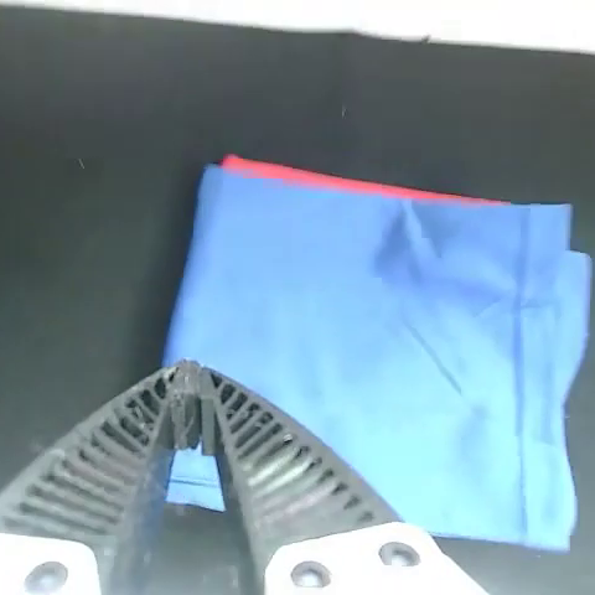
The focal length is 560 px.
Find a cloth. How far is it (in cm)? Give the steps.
Position in the image: (412, 327)
Edges: (170, 333), (571, 379)
Size in pixels = √((571 - 170)² + (379 - 333)²) = 404 px
True size ≈ 17.8 cm
Depth = focal length × true size / size in pixels = 560 × 17.8 / 404 = 24.7 cm
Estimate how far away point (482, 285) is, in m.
0.257
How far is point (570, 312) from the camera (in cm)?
25.1
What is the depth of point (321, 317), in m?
0.260
